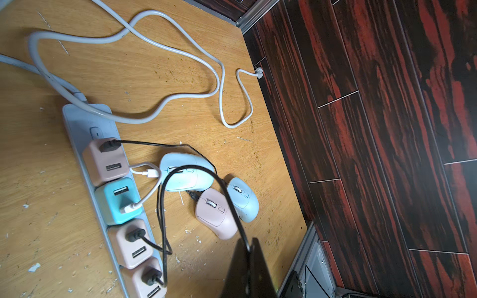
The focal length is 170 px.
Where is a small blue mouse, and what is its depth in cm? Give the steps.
Position in the image: (242, 199)
Opposite edges: (234, 177), (253, 219)
Apparent size = √((253 − 234)² + (219 − 177)²) = 46 px
Actual size ≈ 9.7 cm
Distance from the camera = focal length × actual size / apparent size = 170 × 9.7 / 46 = 35.8 cm
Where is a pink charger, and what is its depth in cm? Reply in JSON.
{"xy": [136, 279], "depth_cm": 16.1}
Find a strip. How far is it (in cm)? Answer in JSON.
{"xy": [77, 124], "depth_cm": 18.7}
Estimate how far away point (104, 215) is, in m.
0.172
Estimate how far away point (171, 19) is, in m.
0.332
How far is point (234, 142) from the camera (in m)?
0.418
